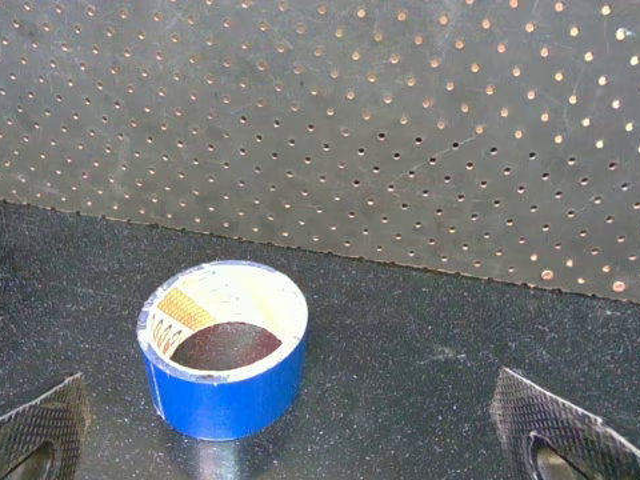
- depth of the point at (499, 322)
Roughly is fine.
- About 12 inches
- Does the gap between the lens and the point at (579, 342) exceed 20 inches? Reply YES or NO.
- NO
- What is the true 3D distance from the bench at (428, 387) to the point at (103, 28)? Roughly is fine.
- About 13 inches
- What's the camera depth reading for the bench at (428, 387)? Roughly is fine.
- About 10 inches
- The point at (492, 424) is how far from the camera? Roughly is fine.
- About 10 inches
